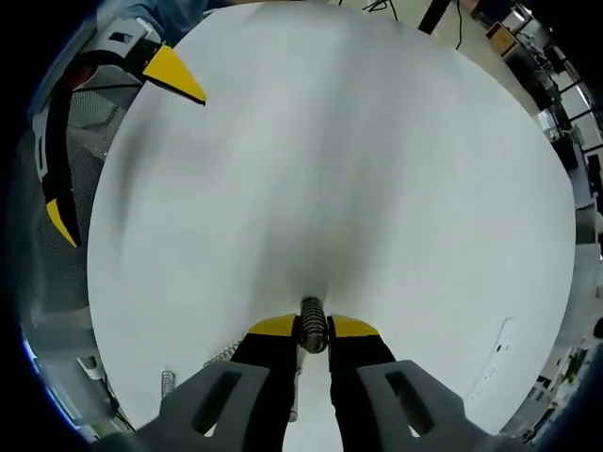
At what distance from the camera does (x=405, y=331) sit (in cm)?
14.3

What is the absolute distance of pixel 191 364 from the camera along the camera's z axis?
0.439ft

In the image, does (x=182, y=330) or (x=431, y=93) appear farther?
(x=431, y=93)

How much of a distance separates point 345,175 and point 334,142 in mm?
29

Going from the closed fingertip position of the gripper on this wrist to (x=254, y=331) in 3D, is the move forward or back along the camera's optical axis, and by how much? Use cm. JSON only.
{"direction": "back", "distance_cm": 4.0}

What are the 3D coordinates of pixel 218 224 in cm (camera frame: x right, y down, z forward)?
(-7.0, -0.5, 14.2)

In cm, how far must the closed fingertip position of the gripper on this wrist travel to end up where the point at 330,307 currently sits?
2.0

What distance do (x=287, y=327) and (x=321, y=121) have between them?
0.153 m

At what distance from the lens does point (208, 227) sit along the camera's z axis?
0.142 meters

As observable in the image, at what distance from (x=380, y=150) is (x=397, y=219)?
2.34 inches

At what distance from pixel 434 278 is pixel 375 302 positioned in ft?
0.195

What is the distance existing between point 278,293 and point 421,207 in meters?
0.134

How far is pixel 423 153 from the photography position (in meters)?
0.151

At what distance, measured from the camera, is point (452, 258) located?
0.147m

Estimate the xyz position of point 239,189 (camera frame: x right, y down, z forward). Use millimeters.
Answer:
(-53, -31, 144)

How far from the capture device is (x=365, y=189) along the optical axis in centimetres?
14.7

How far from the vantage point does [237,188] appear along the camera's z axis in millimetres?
144

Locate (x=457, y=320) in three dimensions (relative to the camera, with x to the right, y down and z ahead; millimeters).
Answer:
(149, 91, 145)

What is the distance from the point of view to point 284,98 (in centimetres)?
14.9

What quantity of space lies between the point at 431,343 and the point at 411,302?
57 millimetres

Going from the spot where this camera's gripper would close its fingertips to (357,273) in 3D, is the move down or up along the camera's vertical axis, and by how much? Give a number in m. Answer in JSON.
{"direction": "up", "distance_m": 0.030}

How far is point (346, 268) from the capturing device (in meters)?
0.144

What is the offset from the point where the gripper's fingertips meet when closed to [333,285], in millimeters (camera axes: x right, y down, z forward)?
(13, -21, 17)
